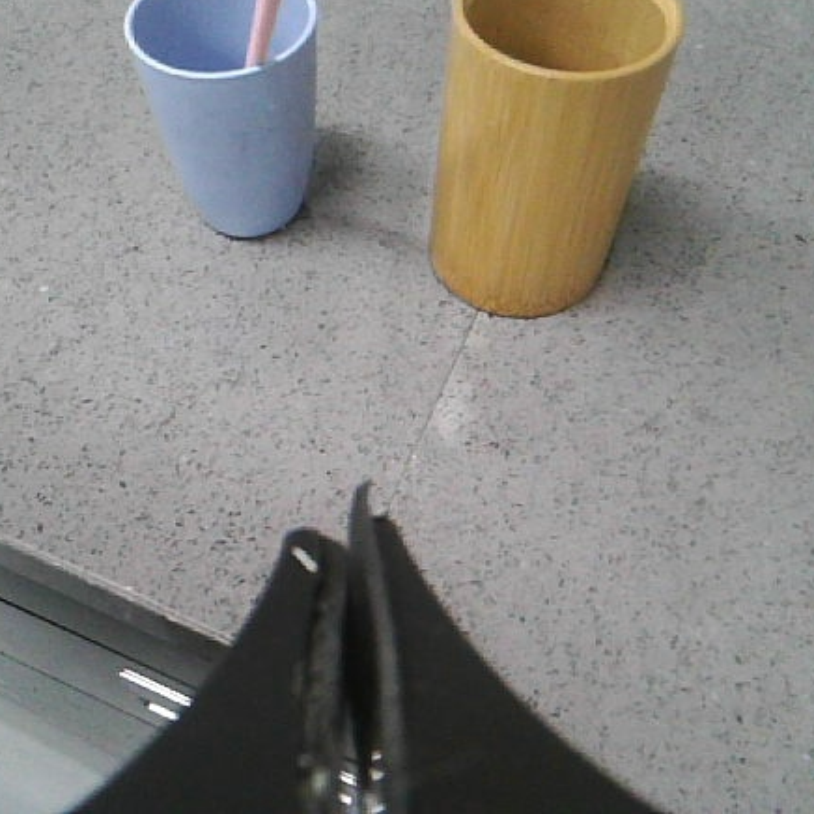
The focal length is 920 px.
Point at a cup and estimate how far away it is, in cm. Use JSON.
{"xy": [234, 122], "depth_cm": 37.2}
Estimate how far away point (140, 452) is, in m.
0.380
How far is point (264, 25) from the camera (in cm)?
34.5
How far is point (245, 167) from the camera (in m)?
0.395
